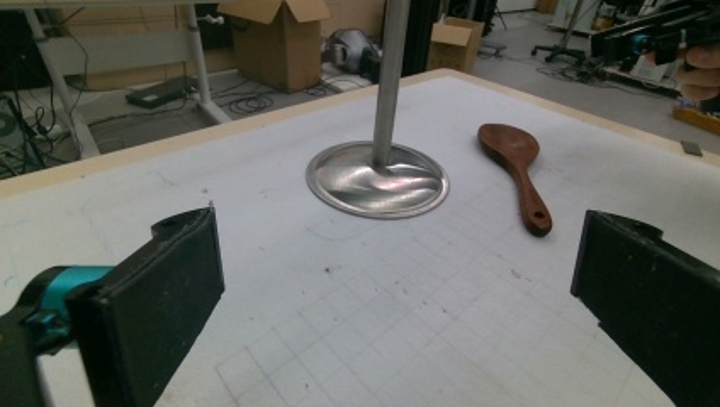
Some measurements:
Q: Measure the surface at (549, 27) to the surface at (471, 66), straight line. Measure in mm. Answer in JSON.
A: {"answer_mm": 2186}
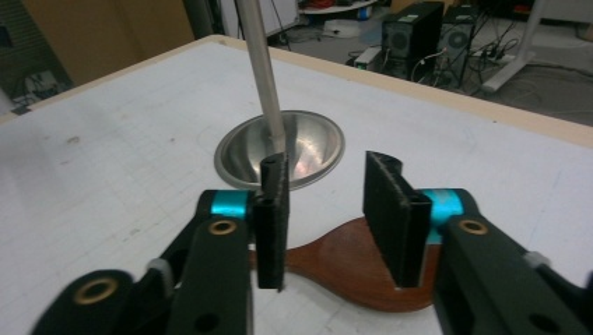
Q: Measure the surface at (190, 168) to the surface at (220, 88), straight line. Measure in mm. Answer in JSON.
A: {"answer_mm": 194}
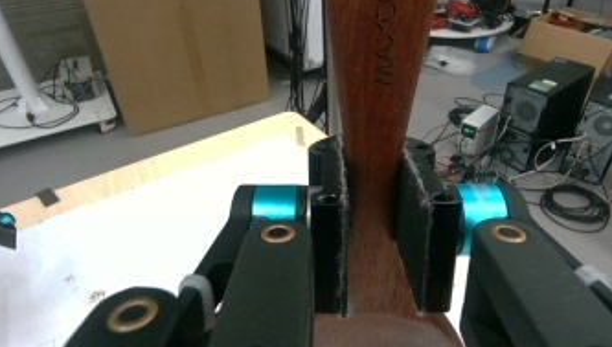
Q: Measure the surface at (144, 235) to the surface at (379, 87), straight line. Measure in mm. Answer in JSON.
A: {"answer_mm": 523}
